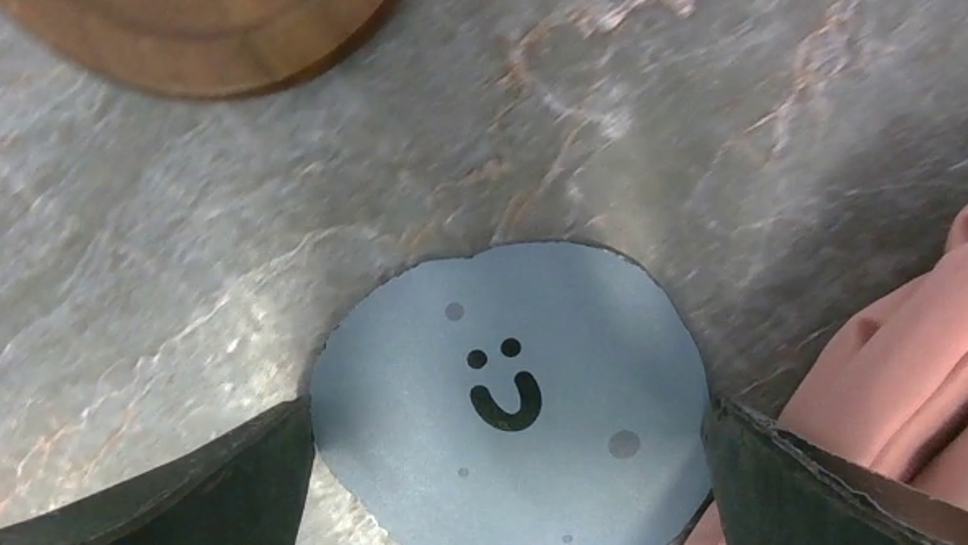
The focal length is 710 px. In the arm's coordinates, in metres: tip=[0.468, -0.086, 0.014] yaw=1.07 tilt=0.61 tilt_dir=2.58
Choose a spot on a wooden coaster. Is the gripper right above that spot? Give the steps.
Wooden coaster: at (194, 17)
Spot straight below the gripper: (506, 408)
Error right in the image ≈ -0.055 m
Error up in the image ≈ 0.077 m
Image right, in the arm's axes = (cos(yaw), sin(yaw)) = (cos(1.07), sin(1.07)) = (0.480, 0.877)
Image up, in the arm's axes = (-sin(yaw), cos(yaw)) = (-0.877, 0.480)
Move = error right × image right + error up × image up = -0.055 × (0.480, 0.877) + 0.077 × (-0.877, 0.480) = (-0.094, -0.011) m
Target = tip + move = (0.468, -0.086) + (-0.094, -0.011) = (0.374, -0.097) m
Distance to move = √((-0.094)² + (-0.011)²) = 0.095 m
Lined up (within 0.02 m)? 0.095 ≥ 0.02, so no
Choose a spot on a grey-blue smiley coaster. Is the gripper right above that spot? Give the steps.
Grey-blue smiley coaster: at (510, 395)
Spot straight below the gripper: (506, 408)
Error right in the image ≈ 0.000 m
Error up in the image ≈ 0.004 m
Image right, in the arm's axes = (cos(yaw), sin(yaw)) = (cos(1.07), sin(1.07)) = (0.480, 0.877)
Image up, in the arm's axes = (-sin(yaw), cos(yaw)) = (-0.877, 0.480)
Move = error right × image right + error up × image up = 0.000 × (0.480, 0.877) + 0.004 × (-0.877, 0.480) = (-0.004, 0.002) m
Target = tip + move = (0.468, -0.086) + (-0.004, 0.002) = (0.464, -0.084) m
Distance to move = √((-0.004)² + 0.002²) = 0.004 m
Lined up (within 0.02 m)? 0.004 < 0.02, so yes
